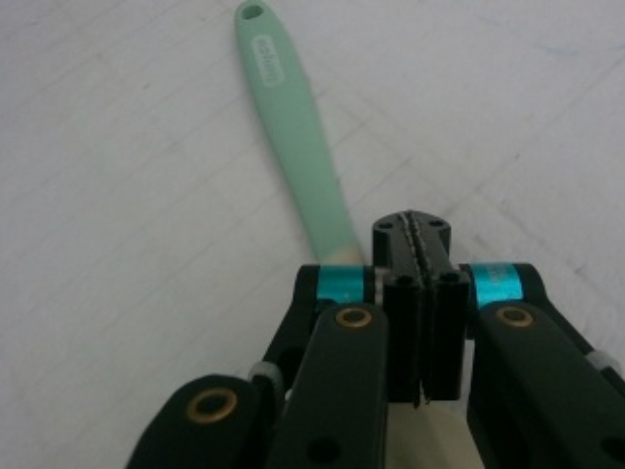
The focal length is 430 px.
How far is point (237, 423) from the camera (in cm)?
5.1
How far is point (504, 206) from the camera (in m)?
0.12
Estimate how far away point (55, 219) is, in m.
0.13
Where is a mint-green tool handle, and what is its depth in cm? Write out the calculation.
Location: (278, 83)
Edges: (270, 143), (320, 126)
Size in the image = sqrt((320 - 270)^2 + (143 - 126)^2) = 53 px
Real size ≈ 1.6 cm
Depth = focal length * real size / size in the image = 430 * 1.6 / 53 = 13.0 cm
